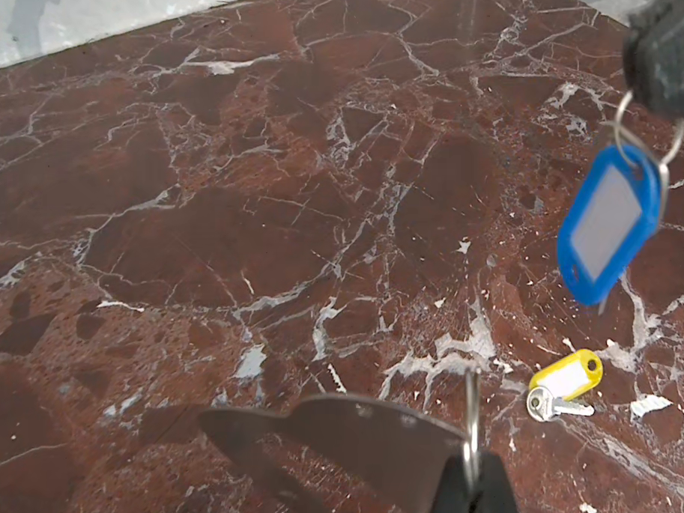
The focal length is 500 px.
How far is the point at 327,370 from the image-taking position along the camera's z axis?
32.3 cm

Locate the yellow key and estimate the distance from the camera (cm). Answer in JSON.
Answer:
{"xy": [566, 383], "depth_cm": 29.0}

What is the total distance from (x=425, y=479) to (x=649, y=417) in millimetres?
141

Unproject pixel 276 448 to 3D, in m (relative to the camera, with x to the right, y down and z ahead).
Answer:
(-0.029, 0.094, 0.301)

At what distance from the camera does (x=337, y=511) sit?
0.917 ft

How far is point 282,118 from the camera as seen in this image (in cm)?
46.1

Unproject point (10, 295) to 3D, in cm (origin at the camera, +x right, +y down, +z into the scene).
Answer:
(-19.0, 1.8, 37.3)

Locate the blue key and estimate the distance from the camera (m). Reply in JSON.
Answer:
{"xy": [607, 222], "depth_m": 0.111}

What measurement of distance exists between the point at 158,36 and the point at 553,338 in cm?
46.1

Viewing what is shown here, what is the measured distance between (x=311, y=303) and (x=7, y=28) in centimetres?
40.2

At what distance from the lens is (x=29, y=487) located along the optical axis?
0.306 m

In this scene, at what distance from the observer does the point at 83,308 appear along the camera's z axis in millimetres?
364

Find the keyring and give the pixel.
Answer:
(471,402)

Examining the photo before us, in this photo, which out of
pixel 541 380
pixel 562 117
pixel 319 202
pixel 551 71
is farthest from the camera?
pixel 551 71

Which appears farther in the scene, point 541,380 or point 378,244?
point 378,244

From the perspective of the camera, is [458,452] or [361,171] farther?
[361,171]

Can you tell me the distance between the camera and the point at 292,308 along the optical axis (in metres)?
0.351

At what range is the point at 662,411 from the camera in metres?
0.283

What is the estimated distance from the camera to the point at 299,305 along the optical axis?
35.1cm

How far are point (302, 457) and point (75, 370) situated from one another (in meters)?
0.138
